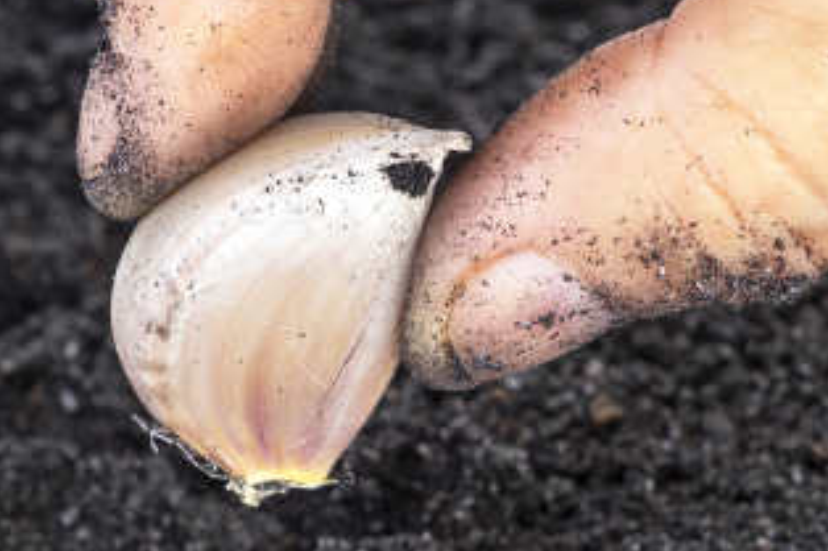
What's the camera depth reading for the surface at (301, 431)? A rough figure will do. 8 in.
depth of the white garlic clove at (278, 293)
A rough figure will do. 8 in.
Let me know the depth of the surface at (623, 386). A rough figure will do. 9 in.
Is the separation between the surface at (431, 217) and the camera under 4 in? No.
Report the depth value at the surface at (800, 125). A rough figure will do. 8 in.
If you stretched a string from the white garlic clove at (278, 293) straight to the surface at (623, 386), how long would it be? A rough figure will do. 2 in.
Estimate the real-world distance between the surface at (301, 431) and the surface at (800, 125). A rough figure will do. 2 in.
